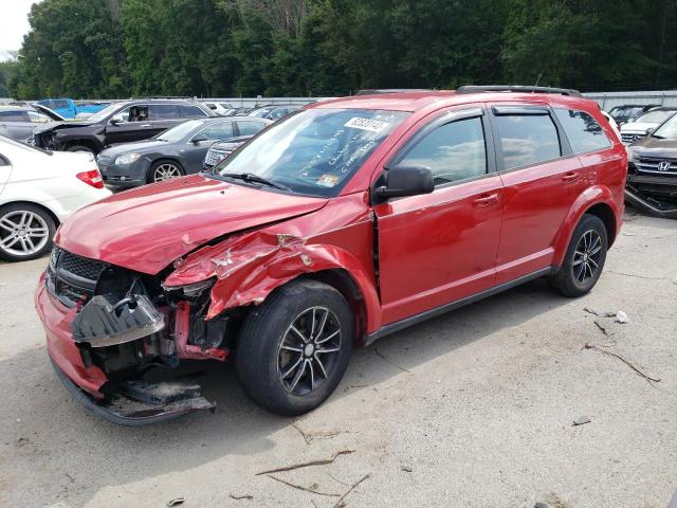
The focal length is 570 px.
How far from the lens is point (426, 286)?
12.7 feet

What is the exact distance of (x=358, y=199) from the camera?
11.4 feet

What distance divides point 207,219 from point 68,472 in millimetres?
1472

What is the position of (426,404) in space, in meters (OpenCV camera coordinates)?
(0.54, 0.93, 3.51)

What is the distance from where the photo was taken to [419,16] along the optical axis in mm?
43750

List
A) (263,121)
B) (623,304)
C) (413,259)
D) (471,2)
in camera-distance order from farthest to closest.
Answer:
(471,2) → (263,121) → (623,304) → (413,259)

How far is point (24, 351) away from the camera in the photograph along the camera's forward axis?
4.23 meters

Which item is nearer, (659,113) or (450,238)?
(450,238)

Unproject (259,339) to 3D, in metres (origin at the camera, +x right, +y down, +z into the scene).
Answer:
(-0.42, 0.45, 3.02)

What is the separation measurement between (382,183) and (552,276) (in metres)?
2.36

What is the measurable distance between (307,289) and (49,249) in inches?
200

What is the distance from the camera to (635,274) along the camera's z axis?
602 centimetres

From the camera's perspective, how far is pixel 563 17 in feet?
114

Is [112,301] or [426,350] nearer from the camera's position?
[112,301]

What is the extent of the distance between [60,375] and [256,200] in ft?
4.90

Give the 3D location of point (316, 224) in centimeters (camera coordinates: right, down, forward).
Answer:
(-12, -17, 328)

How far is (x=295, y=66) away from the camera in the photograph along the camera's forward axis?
5516 cm

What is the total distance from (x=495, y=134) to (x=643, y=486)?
99.3 inches

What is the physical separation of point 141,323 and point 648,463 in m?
2.69

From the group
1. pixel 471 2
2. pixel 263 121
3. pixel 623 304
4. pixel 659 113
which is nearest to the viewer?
pixel 623 304

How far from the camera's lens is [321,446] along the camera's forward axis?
311 centimetres

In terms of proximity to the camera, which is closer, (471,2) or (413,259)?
(413,259)

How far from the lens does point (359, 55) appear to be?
50.1 metres
